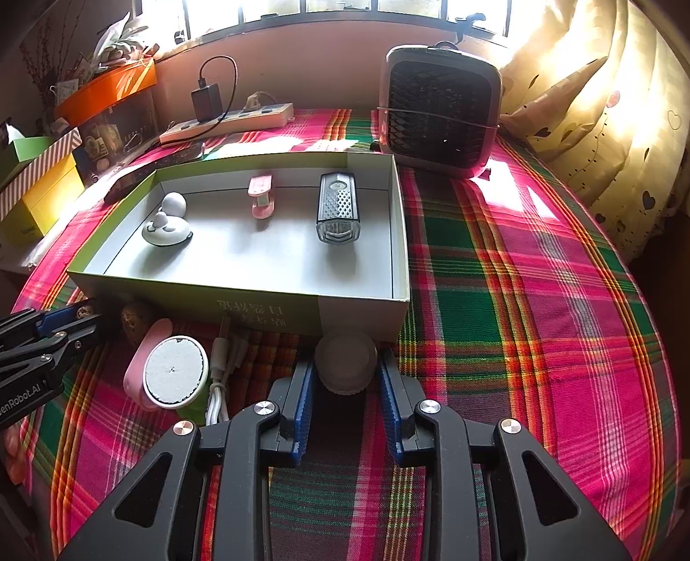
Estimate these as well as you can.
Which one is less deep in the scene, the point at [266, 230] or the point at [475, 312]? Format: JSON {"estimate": "point at [475, 312]"}
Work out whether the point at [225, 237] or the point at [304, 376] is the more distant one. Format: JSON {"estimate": "point at [225, 237]"}
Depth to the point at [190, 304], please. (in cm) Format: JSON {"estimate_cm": 12.5}
